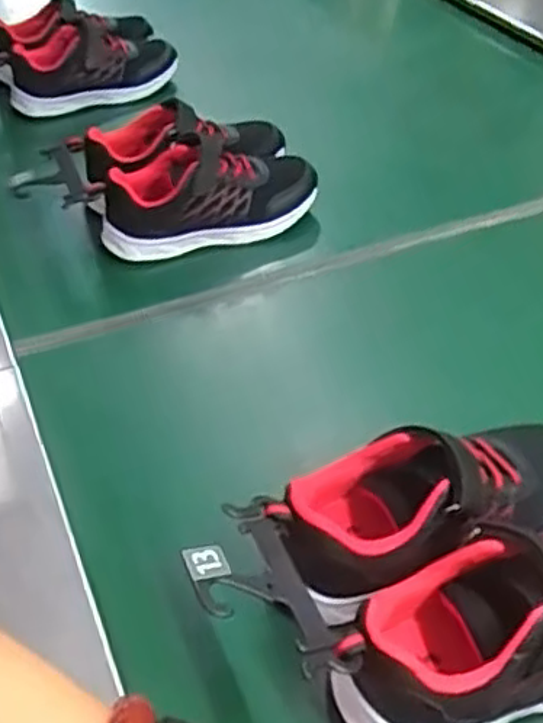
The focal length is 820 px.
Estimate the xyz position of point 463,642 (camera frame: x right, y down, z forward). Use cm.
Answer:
(10.5, 15.3, 46.7)

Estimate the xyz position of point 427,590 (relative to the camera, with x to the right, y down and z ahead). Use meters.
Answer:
(0.084, 0.123, 0.458)

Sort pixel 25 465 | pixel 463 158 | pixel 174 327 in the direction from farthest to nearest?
pixel 463 158, pixel 174 327, pixel 25 465

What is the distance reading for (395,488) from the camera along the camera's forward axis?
0.53 metres

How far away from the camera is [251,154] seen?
805 mm

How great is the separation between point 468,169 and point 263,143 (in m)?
0.38

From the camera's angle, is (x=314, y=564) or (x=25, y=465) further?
(x=25, y=465)

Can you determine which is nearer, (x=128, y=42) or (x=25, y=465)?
(x=25, y=465)

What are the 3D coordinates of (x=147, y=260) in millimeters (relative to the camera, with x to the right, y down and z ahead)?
(-115, -94, 748)

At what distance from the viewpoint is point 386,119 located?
41.06 inches

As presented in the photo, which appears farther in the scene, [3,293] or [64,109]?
[64,109]

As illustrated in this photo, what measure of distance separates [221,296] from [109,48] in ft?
1.22

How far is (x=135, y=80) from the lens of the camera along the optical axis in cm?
95.2

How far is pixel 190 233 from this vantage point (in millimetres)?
741

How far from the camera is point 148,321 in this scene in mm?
687

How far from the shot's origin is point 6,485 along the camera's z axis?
0.60m

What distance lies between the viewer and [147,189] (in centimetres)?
74.1

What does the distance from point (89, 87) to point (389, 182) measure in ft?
1.33

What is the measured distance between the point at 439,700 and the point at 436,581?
0.06 metres

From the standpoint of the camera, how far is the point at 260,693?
49.9 cm

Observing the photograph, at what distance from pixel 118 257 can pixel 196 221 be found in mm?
82

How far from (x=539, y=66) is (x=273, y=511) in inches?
32.89

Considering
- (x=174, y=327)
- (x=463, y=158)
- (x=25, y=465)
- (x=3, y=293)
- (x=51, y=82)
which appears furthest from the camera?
(x=463, y=158)
